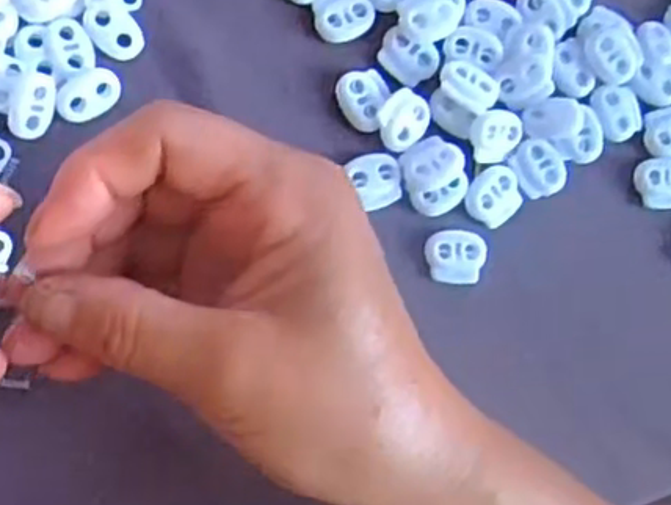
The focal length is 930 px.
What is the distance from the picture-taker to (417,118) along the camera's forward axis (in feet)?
1.112

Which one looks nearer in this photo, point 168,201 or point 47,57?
point 168,201

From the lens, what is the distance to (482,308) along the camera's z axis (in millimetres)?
347

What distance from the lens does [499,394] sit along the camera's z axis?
346mm

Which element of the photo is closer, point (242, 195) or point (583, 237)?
point (242, 195)

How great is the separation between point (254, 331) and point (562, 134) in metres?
0.178

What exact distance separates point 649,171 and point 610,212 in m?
0.021

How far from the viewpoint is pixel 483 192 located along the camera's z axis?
13.48 inches

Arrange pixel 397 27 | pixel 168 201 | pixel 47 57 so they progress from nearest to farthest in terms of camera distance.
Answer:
pixel 168 201
pixel 47 57
pixel 397 27

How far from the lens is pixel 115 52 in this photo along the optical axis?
31.9cm

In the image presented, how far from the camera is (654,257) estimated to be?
1.221 feet

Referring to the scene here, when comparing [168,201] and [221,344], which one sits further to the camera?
[168,201]

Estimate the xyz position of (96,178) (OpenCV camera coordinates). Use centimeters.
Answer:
(-5.8, -1.8, 22.1)

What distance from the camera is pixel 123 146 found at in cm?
22.0

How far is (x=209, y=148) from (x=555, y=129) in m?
0.171

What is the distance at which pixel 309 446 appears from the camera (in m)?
0.223

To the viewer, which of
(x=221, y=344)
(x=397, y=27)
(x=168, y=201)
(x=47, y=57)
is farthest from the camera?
(x=397, y=27)

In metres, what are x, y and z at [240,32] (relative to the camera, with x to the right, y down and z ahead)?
(-0.037, -0.085, 0.358)

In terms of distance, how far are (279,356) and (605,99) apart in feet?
0.654

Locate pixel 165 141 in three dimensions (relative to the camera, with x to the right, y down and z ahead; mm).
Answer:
(-41, -27, 222)

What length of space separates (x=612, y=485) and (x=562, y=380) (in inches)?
1.65

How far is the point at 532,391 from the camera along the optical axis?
0.351m

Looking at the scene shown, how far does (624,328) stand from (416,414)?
162 millimetres
